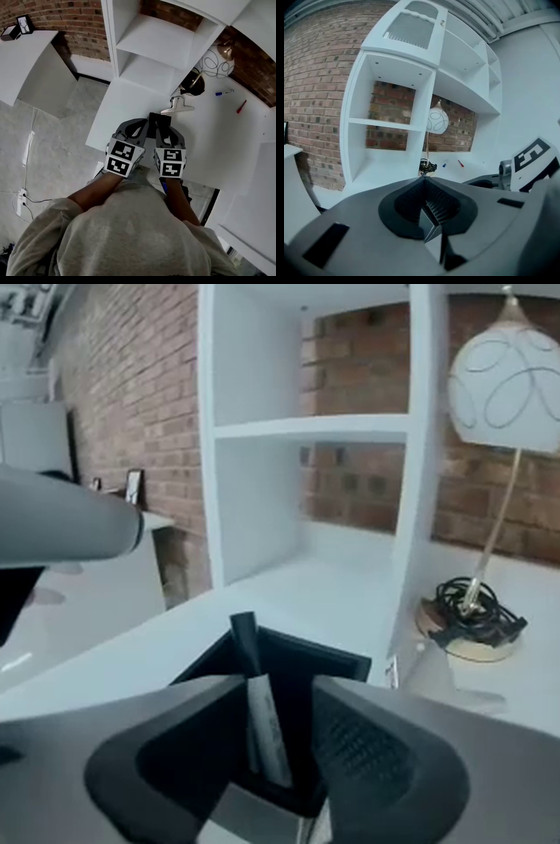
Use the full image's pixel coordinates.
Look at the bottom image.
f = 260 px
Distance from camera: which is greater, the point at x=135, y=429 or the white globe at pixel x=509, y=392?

point at x=135, y=429

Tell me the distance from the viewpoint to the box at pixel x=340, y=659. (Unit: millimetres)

142

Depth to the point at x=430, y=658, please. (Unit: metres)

0.236

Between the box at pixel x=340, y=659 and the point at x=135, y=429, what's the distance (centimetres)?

134.1

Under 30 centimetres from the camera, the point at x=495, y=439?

yes

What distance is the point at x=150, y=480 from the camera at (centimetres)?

108.8

